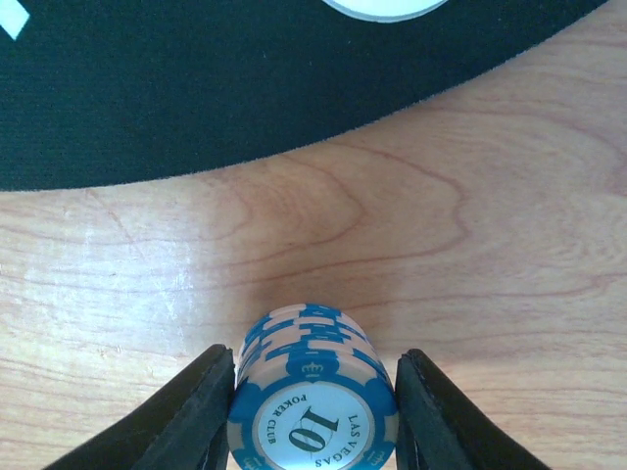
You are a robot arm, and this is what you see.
The estimated depth of the black mat @ (x=196, y=87) from the camera is 8.9 centimeters.
Between the point at (x=381, y=356) and the point at (x=16, y=143), the one more in the foreground is the point at (x=16, y=143).
The estimated depth of the point at (x=130, y=213) from the camera is 9.9 centimeters.
In this photo, of the point at (x=16, y=68) and the point at (x=122, y=339), the more distant one is the point at (x=122, y=339).
